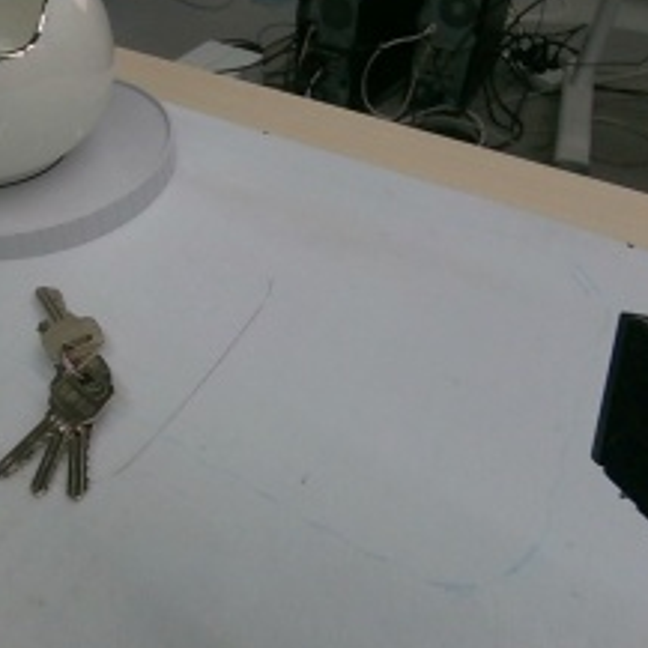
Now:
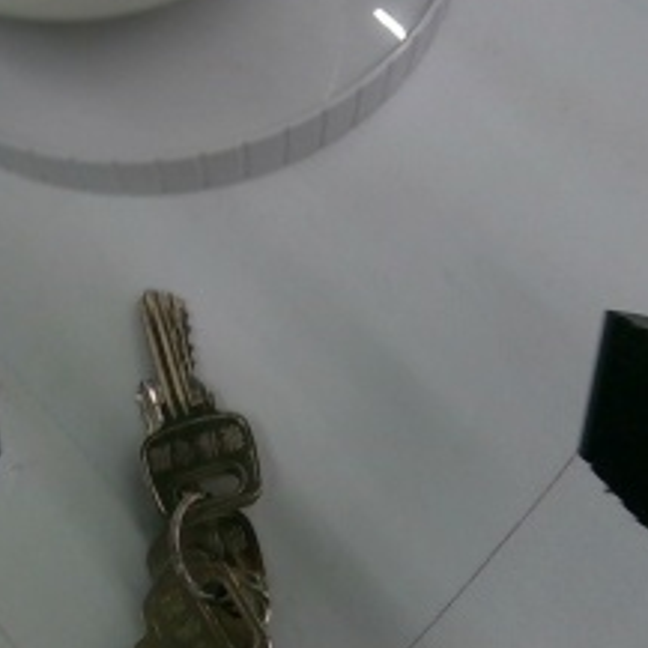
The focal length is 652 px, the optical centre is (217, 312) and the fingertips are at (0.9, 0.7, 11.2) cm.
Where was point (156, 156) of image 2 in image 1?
[36, 227]
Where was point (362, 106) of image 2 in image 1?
[136, 205]
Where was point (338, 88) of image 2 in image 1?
[122, 190]
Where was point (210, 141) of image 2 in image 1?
[62, 220]
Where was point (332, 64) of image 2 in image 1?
[118, 184]
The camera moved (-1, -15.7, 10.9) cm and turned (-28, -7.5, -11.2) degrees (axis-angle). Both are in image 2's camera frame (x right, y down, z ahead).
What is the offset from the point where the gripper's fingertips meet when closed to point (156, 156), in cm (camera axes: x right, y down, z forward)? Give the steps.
Match in image 1: (36, 227)
Lens distortion: small
Corrected for the turn = (36, 227) rotated by (28, 7.5, 11.2) degrees = (155, -177)
Disparity in y = -177 − 156 = -333 px
Pixels from centre = -177 − 312 = -489 px
Depth = (focal length × move down − pixels from centre × move ahead) / disparity = (652 × (-15.7) − (-489) × 10.9) / (-333) = (-10236.4 − (-5330.1)) / (-333) = -4906.3 / (-333) = 14.7 cm
Right of the camera = (x − centre x) × depth / focal length = (156 − 217) × 14.7 / 652 = -1.4 cm
Down from the camera = (y − centre y) × depth / focal length = (156 − 312) × 14.7 / 652 = -3.5 cm
Offset = (right, down, depth) − fingertips = (-1.4, -3.5, 14.7) − (0.9, 0.7, 11.2) = (-2.3, -4.2, 3.5) cm
Between the fingers? no
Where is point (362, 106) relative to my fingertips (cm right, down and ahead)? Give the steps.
Match in image 1: (136, 205)
Lens distortion: small
Corrected for the turn = (136, 205) rotated by (28, 7.5, 11.2) degrees = (278, -190)
Disparity in y = -190 − 106 = -296 px
Pixels from centre = -190 − 312 = -502 px
Depth = (focal length × move down − pixels from centre × move ahead) / disparity = (652 × (-15.7) − (-502) × 10.9) / (-296) = (-10236.4 − (-5471.8)) / (-296) = -4764.6 / (-296) = 16.1 cm
Right of the camera = (x − centre x) × depth / focal length = (362 − 217) × 16.1 / 652 = 3.6 cm
Down from the camera = (y − centre y) × depth / focal length = (106 − 312) × 16.1 / 652 = -5.1 cm
Offset = (right, down, depth) − fingertips = (3.6, -5.1, 16.1) − (0.9, 0.7, 11.2) = (2.7, -5.8, 4.9) cm
Between the fingers? no
